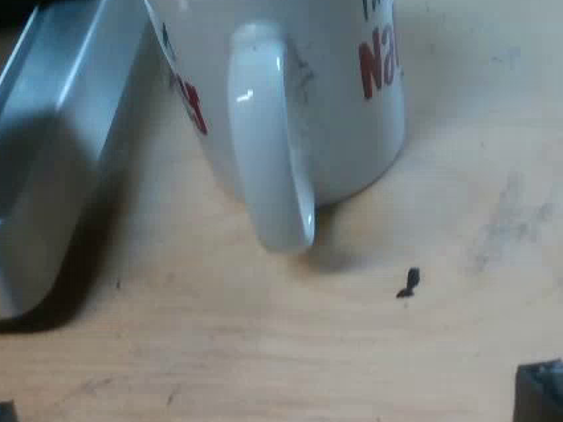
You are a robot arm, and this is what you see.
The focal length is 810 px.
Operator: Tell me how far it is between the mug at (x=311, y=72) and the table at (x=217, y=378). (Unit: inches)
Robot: 4.0
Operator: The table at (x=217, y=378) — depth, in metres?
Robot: 0.261
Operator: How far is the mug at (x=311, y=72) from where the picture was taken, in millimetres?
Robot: 258
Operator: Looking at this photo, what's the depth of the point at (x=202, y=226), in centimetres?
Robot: 30.9
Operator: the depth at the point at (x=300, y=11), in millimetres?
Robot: 243
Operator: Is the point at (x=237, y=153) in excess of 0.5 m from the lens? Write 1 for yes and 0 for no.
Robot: 0
